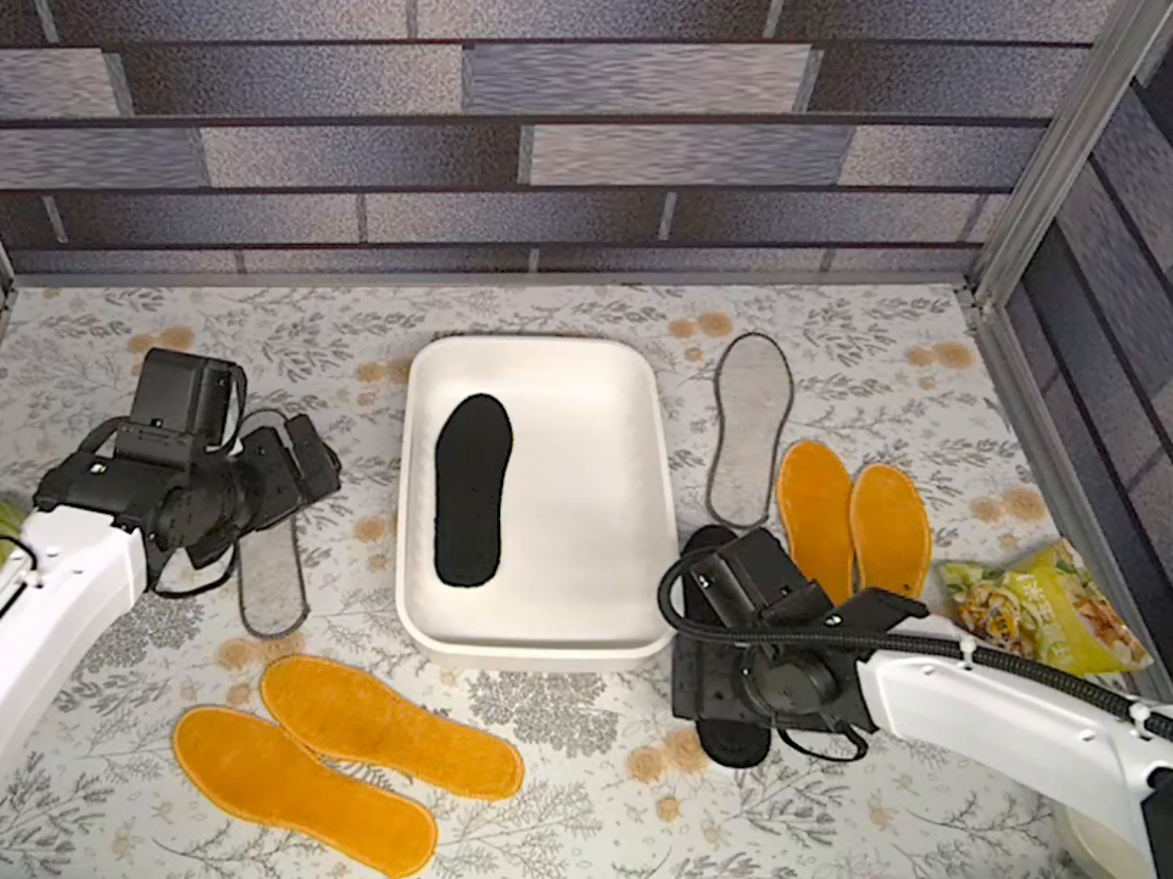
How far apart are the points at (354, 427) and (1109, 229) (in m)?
0.806
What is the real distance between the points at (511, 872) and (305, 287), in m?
0.680
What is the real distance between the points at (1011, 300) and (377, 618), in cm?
86.8
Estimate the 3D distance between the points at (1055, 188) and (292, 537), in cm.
90.4
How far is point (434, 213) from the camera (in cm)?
121.3
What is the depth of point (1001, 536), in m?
1.023
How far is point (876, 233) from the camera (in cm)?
123.9
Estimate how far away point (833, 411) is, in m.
1.122
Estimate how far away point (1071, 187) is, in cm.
113.0
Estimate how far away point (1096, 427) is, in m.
1.090
